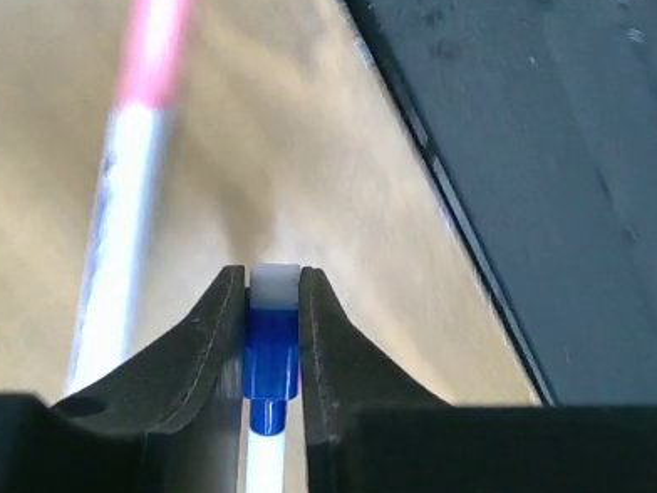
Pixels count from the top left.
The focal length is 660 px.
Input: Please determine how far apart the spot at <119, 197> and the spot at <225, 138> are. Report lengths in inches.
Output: Looks like 1.3 in.
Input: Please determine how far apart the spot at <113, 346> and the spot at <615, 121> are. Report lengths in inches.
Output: Looks like 6.2 in.
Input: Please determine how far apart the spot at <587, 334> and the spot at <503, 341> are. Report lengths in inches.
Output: Looks like 1.2 in.
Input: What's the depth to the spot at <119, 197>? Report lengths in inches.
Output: It's roughly 6.8 in from the lens.
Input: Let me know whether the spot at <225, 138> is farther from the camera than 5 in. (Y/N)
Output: Y
